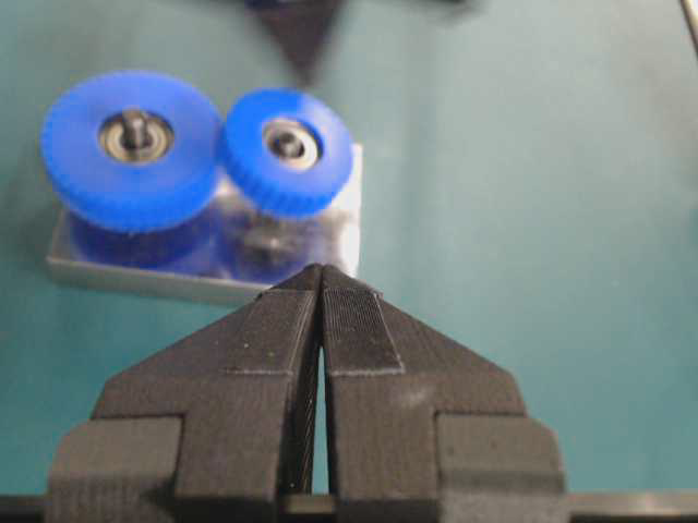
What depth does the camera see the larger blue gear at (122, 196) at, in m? Roughly 0.294 m from the viewpoint.
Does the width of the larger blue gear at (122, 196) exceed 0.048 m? yes
